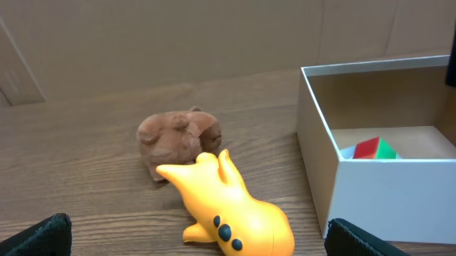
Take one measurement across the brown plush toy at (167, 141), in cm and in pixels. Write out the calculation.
Real span ≈ 10.6 cm
Opposite edges: (141, 156), (213, 116)
Span in the image = sqrt((213 - 141)^2 + (156 - 116)^2) = 82 px
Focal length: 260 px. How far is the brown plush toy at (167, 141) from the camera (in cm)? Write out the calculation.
Distance from the camera = focal length * real span / span in the image = 260 * 10.6 / 82 = 33.6 cm
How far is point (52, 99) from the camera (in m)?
0.66
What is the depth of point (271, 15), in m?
0.53
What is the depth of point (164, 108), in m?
0.52
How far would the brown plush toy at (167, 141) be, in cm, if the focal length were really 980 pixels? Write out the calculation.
Distance from the camera = focal length * real span / span in the image = 980 * 10.6 / 82 = 126.7 cm
